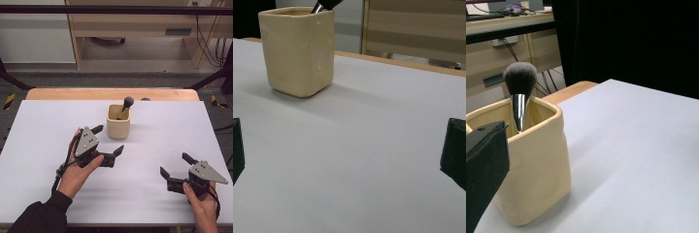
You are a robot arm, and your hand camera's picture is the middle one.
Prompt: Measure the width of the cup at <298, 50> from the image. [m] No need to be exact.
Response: 0.10 metres

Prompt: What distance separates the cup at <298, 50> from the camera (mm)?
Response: 265 millimetres

